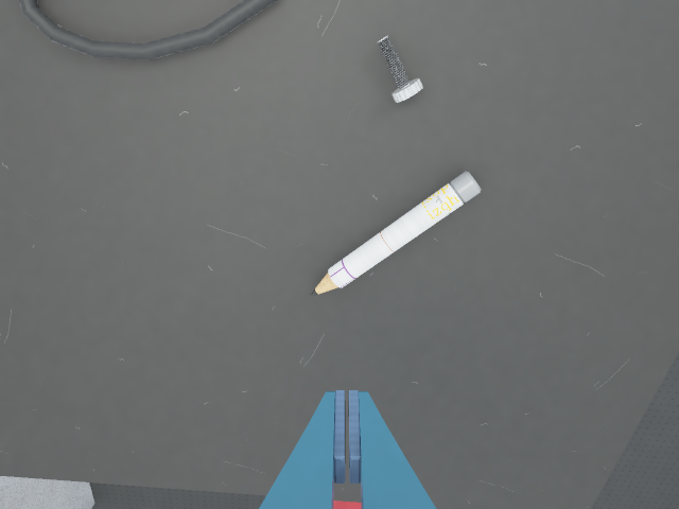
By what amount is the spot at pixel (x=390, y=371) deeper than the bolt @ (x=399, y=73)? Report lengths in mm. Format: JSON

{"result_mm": 78}

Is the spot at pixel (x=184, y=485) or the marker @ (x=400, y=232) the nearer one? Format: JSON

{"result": "marker @ (x=400, y=232)"}

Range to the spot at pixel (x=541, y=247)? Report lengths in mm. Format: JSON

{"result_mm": 206}

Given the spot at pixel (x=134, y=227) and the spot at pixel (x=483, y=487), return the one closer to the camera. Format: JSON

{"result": "spot at pixel (x=134, y=227)"}

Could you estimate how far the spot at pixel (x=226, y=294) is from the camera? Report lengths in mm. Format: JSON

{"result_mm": 222}

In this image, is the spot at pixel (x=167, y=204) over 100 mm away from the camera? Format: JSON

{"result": true}

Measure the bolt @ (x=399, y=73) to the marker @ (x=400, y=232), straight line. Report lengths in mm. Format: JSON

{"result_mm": 66}

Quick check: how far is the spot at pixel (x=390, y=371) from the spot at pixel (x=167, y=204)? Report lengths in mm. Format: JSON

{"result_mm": 148}

